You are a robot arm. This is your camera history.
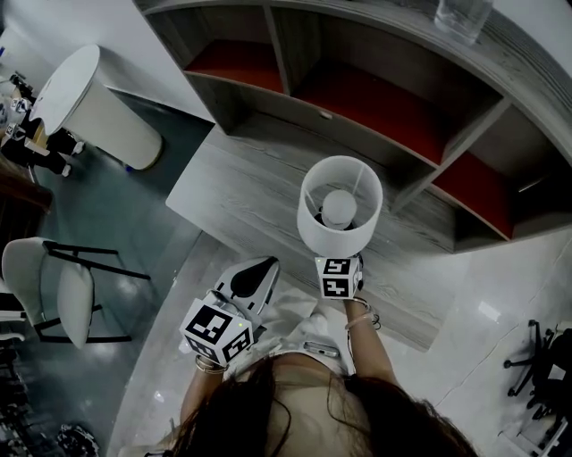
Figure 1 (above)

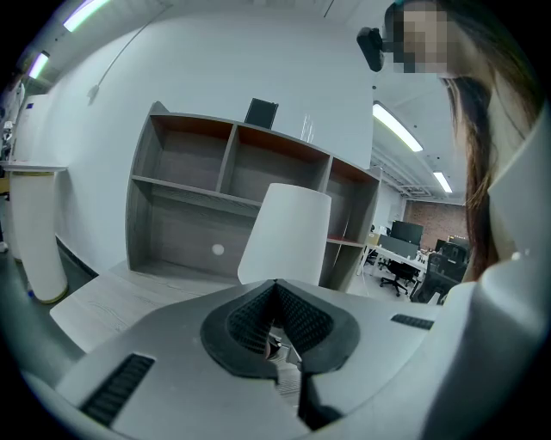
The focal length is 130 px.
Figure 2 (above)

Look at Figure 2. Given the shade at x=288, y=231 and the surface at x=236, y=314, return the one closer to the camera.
surface at x=236, y=314
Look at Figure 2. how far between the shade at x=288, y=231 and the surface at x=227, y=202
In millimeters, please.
346
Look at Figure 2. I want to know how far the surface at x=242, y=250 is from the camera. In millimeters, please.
510
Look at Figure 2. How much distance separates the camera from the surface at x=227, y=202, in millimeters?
453
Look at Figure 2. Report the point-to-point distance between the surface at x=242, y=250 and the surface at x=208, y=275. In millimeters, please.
175
